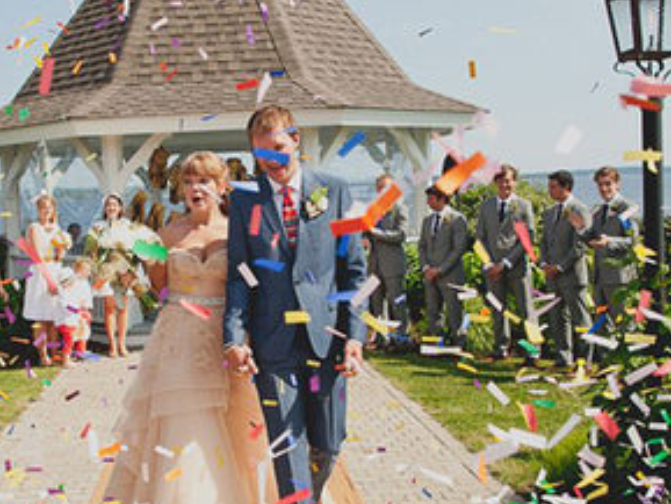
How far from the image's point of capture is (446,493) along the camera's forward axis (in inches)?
259

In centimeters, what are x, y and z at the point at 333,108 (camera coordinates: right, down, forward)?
(-5, -220, 1454)

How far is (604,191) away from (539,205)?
25.2 ft

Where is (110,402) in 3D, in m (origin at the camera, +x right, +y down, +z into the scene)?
(-2.39, 1.61, 9.88)

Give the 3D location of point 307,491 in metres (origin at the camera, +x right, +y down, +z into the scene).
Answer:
(-0.14, 1.20, 4.76)

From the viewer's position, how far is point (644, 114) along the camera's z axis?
6.17 m

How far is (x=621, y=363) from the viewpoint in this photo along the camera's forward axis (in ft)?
18.5

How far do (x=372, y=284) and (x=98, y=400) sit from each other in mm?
5921

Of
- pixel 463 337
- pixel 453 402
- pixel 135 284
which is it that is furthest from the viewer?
pixel 463 337

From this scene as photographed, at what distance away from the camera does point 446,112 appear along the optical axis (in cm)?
1638

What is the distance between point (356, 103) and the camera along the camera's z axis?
1482cm

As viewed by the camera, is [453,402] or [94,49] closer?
[453,402]

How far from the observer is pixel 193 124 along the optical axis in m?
14.6

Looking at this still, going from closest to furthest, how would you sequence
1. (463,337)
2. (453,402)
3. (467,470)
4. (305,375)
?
(305,375) < (467,470) < (453,402) < (463,337)

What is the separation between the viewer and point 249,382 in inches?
206

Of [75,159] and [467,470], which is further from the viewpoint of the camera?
[75,159]

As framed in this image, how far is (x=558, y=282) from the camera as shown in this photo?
10894mm

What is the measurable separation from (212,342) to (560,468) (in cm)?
274

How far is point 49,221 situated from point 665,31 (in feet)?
26.4

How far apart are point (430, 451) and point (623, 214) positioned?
377 cm

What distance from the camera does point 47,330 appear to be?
12657 mm

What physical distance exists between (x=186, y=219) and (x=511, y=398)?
522 centimetres

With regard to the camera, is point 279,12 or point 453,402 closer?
point 453,402
